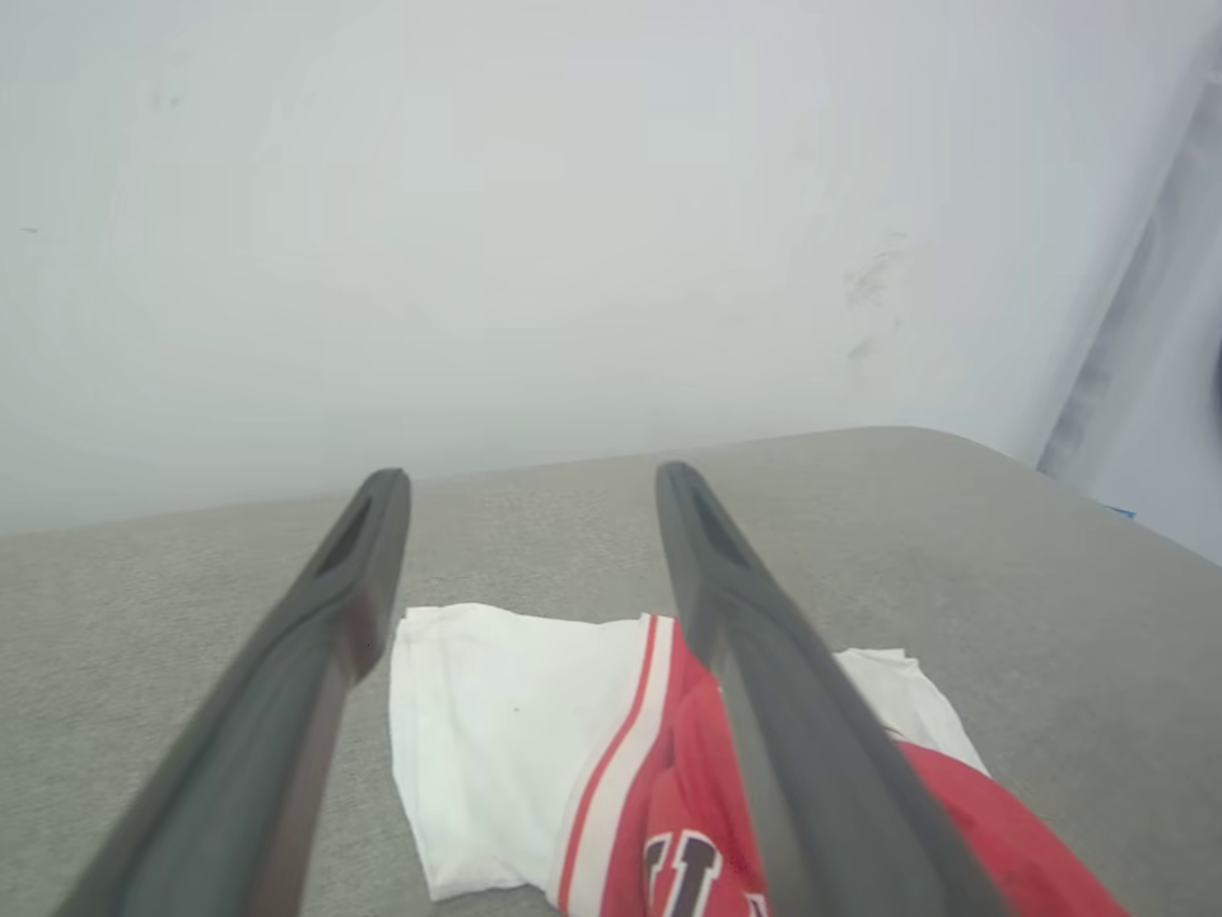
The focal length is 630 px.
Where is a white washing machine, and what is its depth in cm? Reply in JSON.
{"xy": [1220, 424], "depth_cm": 100.7}
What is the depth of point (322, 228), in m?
0.52
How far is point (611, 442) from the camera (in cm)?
72.0
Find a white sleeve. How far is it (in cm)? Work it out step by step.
Position in the image: (512, 683)
Opposite edges: (392, 745), (591, 765)
Apparent span = √((591 - 392)² + (765 - 745)²) = 200 px
True span ≈ 8.1 cm
Depth = focal length × true span / apparent span = 630 × 8.1 / 200 = 25.5 cm
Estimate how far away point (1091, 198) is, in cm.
84.6
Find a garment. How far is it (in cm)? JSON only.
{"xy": [563, 755], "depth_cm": 24.1}
